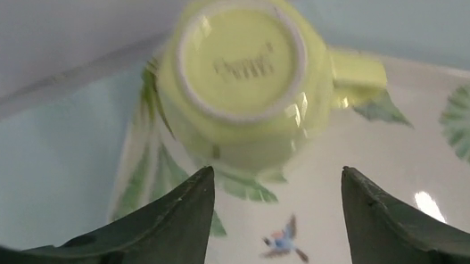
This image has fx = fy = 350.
Sliding the leaf-print tray located at x=462, y=144 over to the mug would move it in the image in this vertical direction: up.
To reach the horizontal middle of the picture, the leaf-print tray located at x=462, y=144 must slide left.
The horizontal direction the leaf-print tray located at x=462, y=144 must move in the image to reach the mug is left.
the leaf-print tray located at x=462, y=144 is the destination; in depth from the camera, the mug goes farther
